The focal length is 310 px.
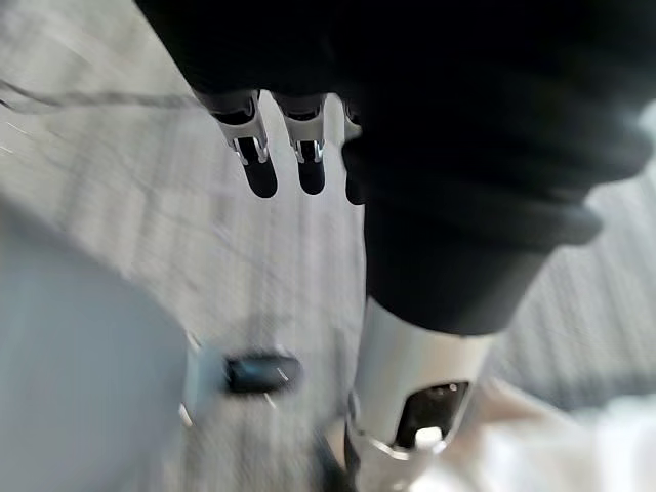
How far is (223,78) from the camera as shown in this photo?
7.9 cm

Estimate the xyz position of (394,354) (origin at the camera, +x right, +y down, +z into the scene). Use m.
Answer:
(0.015, 0.026, 0.080)

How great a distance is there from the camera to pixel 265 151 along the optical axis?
156mm

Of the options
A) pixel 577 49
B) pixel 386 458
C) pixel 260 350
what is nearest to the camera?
pixel 577 49

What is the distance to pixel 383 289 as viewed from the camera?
7.7 centimetres

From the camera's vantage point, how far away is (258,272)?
0.586 metres

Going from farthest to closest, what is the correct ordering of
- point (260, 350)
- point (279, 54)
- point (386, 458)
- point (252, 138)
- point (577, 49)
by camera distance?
1. point (260, 350)
2. point (252, 138)
3. point (386, 458)
4. point (279, 54)
5. point (577, 49)

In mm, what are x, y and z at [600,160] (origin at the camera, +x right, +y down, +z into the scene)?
(48, -17, 57)

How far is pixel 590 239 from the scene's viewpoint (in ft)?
0.212

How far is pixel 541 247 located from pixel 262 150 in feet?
0.427

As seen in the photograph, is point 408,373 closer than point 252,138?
Yes

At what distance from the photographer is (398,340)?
7.8cm

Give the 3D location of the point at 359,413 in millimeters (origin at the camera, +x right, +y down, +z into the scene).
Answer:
(7, 49, 97)

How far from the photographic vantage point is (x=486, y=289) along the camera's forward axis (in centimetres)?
6.8

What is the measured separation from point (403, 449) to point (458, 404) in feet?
0.077

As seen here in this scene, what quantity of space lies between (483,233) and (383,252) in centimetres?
2.2

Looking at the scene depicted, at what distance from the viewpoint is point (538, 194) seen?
0.193 ft

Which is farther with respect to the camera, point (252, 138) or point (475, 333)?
point (252, 138)

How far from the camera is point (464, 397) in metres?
0.086

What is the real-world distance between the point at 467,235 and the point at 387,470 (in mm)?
83

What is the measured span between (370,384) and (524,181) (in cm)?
6.5
